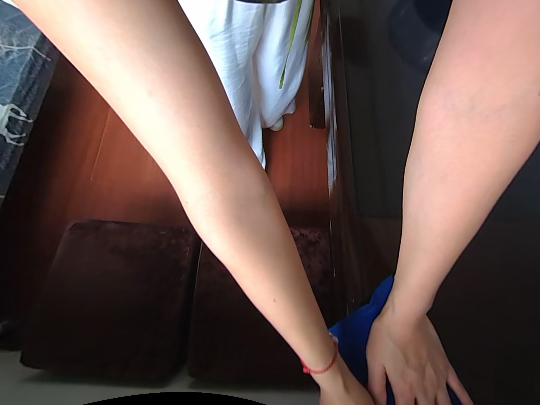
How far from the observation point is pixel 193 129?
0.515 feet

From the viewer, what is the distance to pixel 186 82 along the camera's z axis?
0.479 feet

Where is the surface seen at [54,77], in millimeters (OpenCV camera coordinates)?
(-966, -558, 1020)

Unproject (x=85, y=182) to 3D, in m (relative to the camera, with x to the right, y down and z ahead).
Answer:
(-0.886, -0.097, 1.095)

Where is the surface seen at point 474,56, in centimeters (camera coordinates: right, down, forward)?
(14.4, -10.3, 16.1)

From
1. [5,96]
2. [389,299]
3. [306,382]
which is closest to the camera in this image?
[389,299]

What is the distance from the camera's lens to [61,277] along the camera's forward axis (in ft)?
2.21

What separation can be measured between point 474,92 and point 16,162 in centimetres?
132.3

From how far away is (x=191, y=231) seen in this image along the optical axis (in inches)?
28.54

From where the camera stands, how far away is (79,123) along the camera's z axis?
1088 millimetres

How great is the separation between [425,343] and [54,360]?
895 mm

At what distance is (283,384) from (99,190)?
3.662 ft

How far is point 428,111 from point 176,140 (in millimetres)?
213

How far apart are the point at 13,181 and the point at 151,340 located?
0.82 m

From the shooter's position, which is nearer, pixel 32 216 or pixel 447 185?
pixel 447 185

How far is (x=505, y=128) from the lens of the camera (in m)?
0.17

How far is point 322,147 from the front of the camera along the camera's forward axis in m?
1.21

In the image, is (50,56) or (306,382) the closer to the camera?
(306,382)

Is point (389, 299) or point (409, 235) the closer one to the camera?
point (409, 235)

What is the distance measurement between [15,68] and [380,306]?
1.47 metres

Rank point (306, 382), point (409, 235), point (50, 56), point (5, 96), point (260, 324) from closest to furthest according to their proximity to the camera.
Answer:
1. point (409, 235)
2. point (306, 382)
3. point (260, 324)
4. point (5, 96)
5. point (50, 56)

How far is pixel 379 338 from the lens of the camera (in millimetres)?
282

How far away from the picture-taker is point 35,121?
3.033 feet
